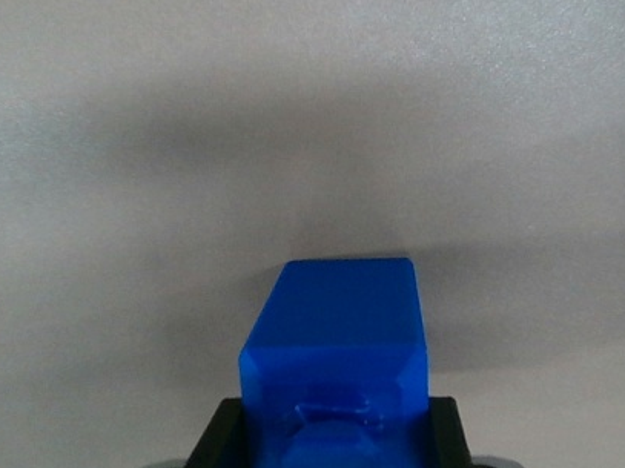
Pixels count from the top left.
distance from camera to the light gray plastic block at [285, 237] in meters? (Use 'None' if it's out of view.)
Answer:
None
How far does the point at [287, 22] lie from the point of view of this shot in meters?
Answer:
0.189 meters.
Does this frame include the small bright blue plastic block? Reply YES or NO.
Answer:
YES.
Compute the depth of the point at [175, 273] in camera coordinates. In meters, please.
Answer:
0.213 meters.
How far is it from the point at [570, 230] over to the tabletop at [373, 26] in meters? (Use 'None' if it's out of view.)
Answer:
0.095 meters.
